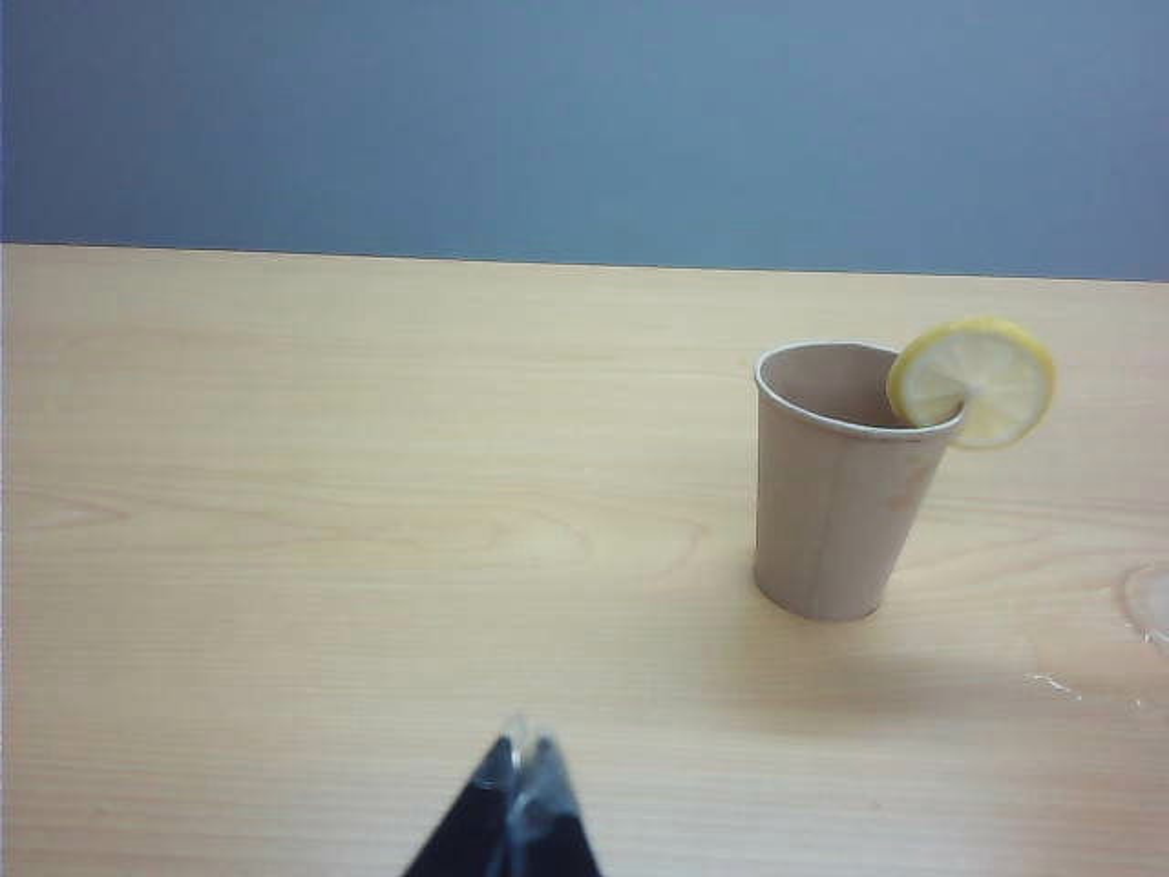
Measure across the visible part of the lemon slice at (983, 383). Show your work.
Real span ~ 5.0 cm
Opposite edges: (909, 346), (1043, 413)
Apparent span = sqrt((1043 - 909)**2 + (413 - 346)**2) = 150 px
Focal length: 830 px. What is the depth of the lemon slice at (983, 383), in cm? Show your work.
Depth = focal length * real span / apparent span = 830 * 5.0 / 150 = 27.7 cm
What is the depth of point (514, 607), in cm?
33.3
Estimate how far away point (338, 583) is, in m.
0.344
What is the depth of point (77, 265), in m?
0.668
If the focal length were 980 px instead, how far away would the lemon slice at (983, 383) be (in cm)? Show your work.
Depth = focal length * real span / apparent span = 980 * 5.0 / 150 = 32.7 cm
